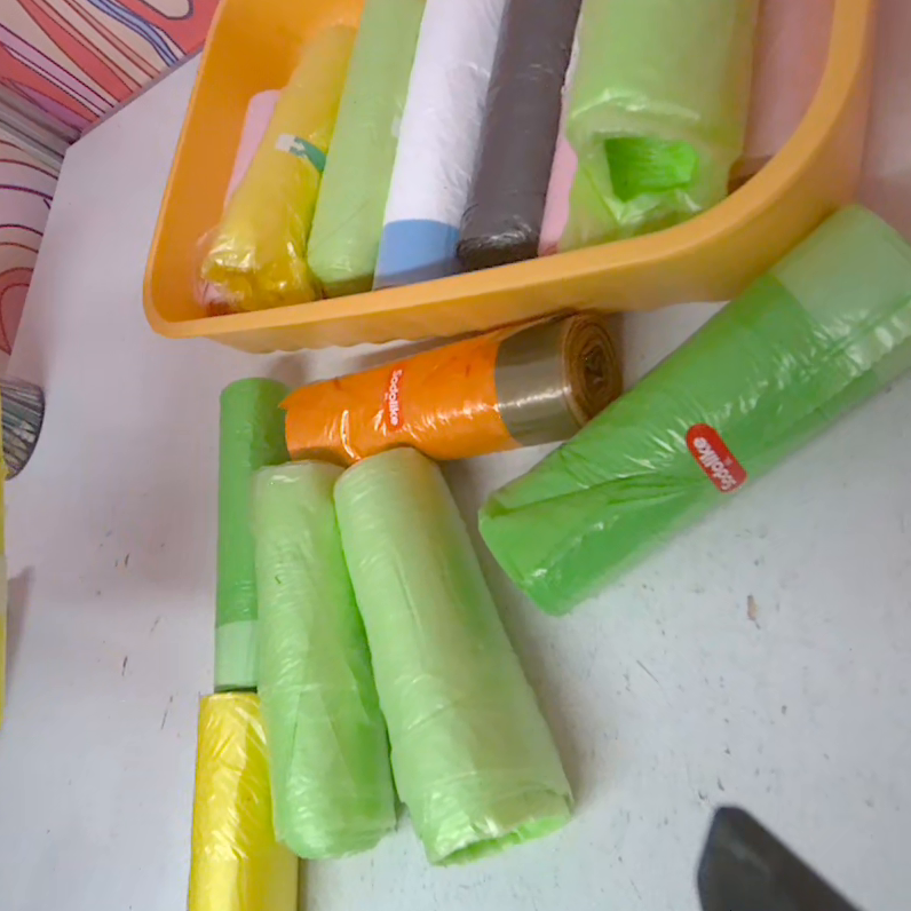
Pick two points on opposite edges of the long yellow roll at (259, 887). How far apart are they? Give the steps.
Real size ≈ 4.4 cm
Edge pixels: (191, 886), (297, 889)
Apparent size = sqrt((297 - 191)^2 + (889 - 886)^2) = 106 px
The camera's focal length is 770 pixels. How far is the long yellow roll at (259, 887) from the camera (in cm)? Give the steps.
Distance from the camera = focal length * real size / apparent size = 770 * 4.4 / 106 = 32.0 cm
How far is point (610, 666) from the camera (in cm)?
27.2
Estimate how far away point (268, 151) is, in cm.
40.7
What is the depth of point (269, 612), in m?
0.329
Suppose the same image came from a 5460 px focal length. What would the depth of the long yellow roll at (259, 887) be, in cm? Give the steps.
Distance from the camera = focal length * real size / apparent size = 5460 * 4.4 / 106 = 226.6 cm
